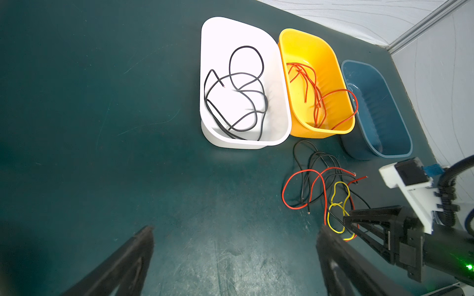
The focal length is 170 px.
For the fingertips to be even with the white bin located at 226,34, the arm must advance 34 cm.
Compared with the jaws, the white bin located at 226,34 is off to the left.
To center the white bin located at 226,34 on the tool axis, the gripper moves 1 cm to the left and 12 cm up.
